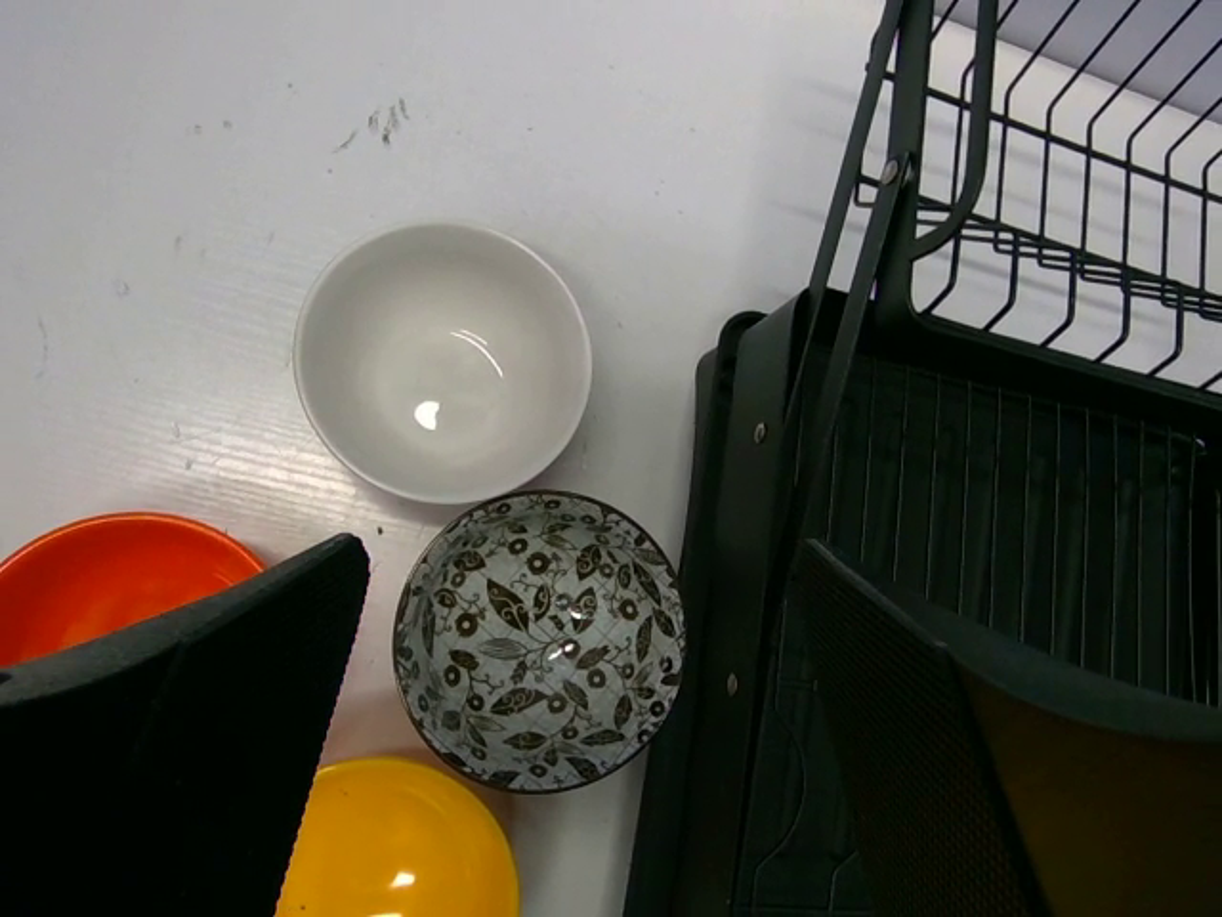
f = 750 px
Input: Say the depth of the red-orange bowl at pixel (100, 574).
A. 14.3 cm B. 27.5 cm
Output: B. 27.5 cm
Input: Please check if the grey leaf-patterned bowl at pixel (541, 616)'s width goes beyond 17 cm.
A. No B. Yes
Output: A. No
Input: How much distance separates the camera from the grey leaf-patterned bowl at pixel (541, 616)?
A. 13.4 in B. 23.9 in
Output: A. 13.4 in
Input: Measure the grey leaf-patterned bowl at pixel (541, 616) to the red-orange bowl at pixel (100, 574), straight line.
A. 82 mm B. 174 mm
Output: B. 174 mm
